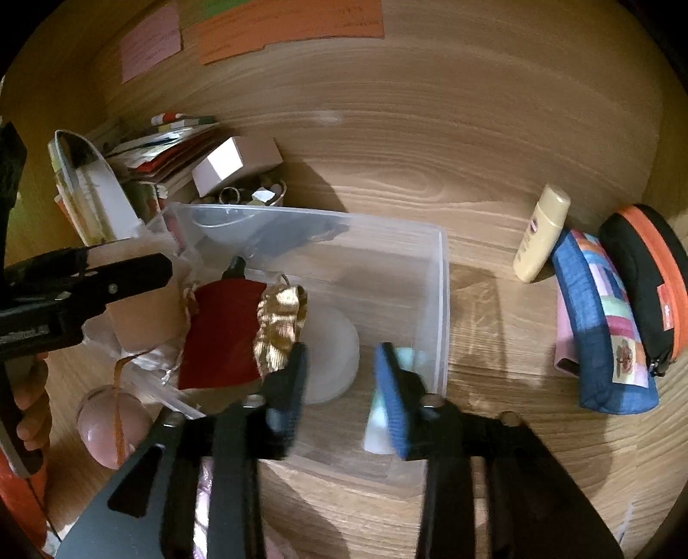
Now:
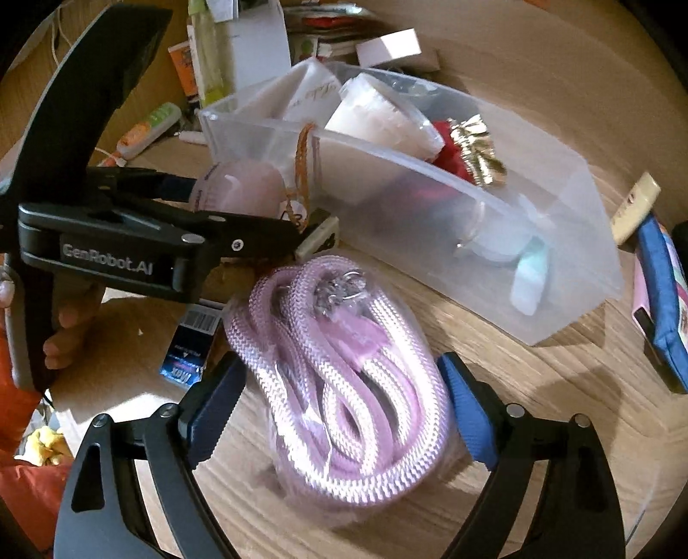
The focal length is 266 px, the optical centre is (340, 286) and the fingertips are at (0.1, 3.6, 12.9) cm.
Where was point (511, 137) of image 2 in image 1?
[350, 230]
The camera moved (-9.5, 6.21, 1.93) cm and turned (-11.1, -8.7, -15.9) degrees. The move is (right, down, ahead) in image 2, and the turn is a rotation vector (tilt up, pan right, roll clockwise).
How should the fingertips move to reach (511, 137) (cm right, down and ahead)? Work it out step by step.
In image 1: (350, 230)
Lens distortion: too large to triangulate
Depth by eye ≈ 16.5 cm
Right of the camera ≈ 14.6 cm
Down from the camera ≈ -12.7 cm
Offset = (right, down, depth) - fingertips = (14.6, -12.7, 16.5) - (0.1, 3.6, 12.9) = (14.5, -16.3, 3.6) cm
Between the fingers? no
